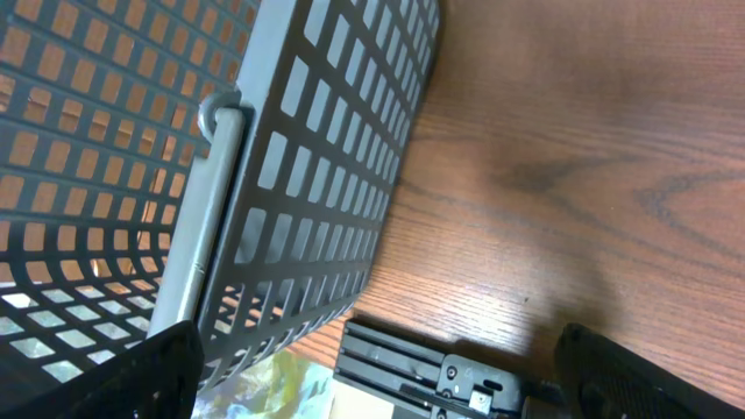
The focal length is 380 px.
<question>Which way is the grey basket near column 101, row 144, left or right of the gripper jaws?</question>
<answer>Left.</answer>
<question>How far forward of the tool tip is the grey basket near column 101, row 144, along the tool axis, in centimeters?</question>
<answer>20.9 cm.</answer>
